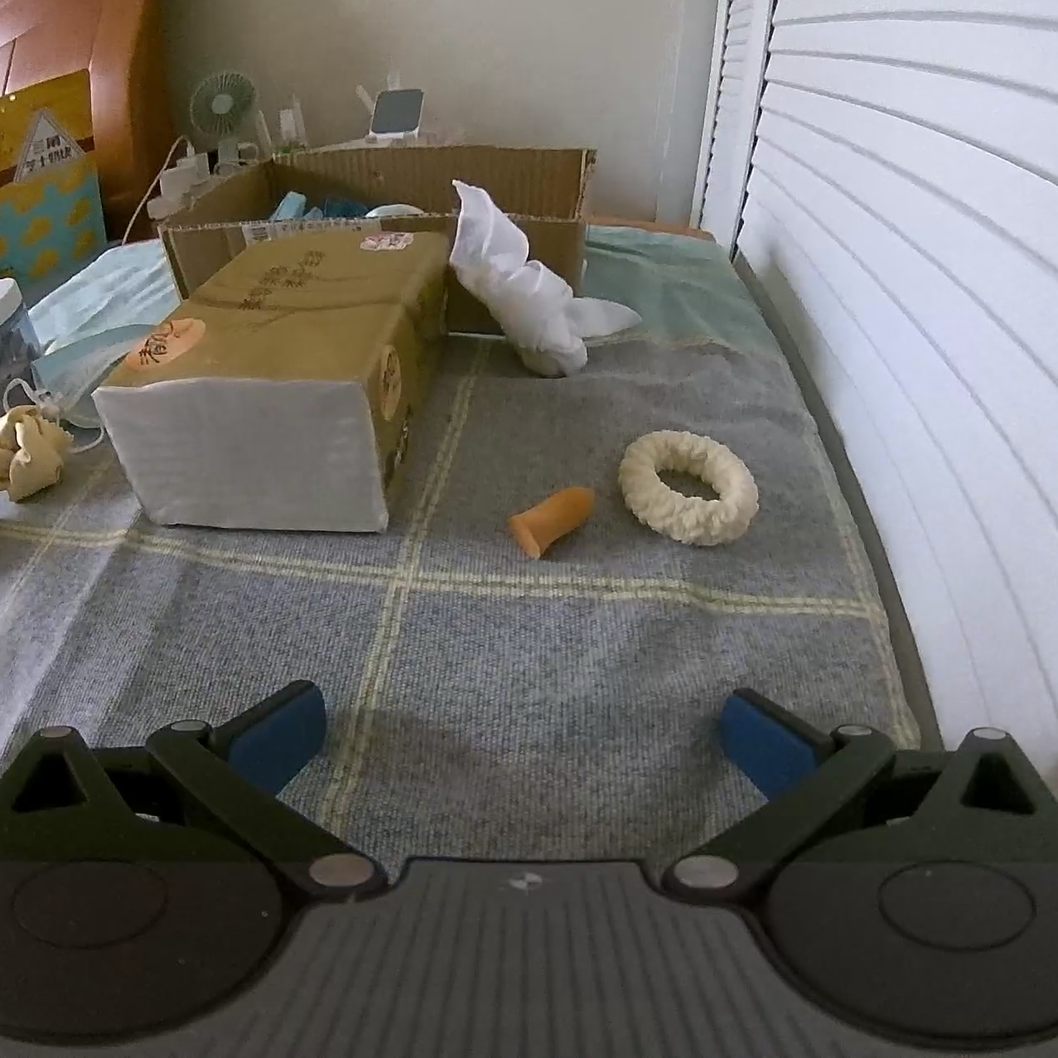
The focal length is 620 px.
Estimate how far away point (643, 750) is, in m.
0.145
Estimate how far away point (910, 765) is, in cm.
7.6
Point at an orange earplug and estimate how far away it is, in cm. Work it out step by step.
Location: (535, 529)
Edge pixels: (517, 542), (593, 500)
Apparent size = √((593 - 517)² + (542 - 500)²) = 87 px
Real size ≈ 2.7 cm
Distance from the camera = focal length · real size / apparent size = 620 · 2.7 / 87 = 19.2 cm
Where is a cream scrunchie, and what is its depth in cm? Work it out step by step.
Location: (696, 521)
Edge pixels: (623, 457), (753, 516)
Apparent size = √((753 - 623)² + (516 - 457)²) = 143 px
Real size ≈ 4.6 cm
Distance from the camera = focal length · real size / apparent size = 620 · 4.6 / 143 = 19.9 cm
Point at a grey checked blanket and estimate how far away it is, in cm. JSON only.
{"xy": [516, 704], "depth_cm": 15.5}
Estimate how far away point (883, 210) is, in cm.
20.1
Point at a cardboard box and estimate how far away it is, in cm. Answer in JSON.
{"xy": [268, 405], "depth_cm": 15.9}
